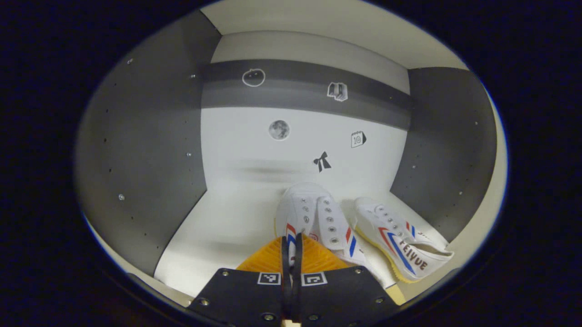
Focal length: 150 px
Checking: how far is the point at (278,191) from my camera right now?
The point at (278,191) appears at a camera distance of 36cm.
Check whether the point at (186,81) lies at a greater depth than the point at (248,71).
nope
Tell me which of the point at (347,201) and the point at (241,100) sits nearer to the lens.
Between the point at (347,201) and the point at (241,100), the lens is nearest to the point at (241,100).
Looking at this photo, what's the depth of the point at (208,143)?
Along the camera's viewing axis, the point at (208,143) is 29cm out.
From where this photo was taken, how far away is the point at (368,201)?
Along the camera's viewing axis, the point at (368,201) is 26cm out.
How far is the point at (368,201) to the point at (186,81)?
The straight-line distance between the point at (368,201) and the point at (186,81) is 44cm.
Between the point at (241,100) and the point at (347,201), what's the distance?
The point at (241,100) and the point at (347,201) sit about 38cm from each other.
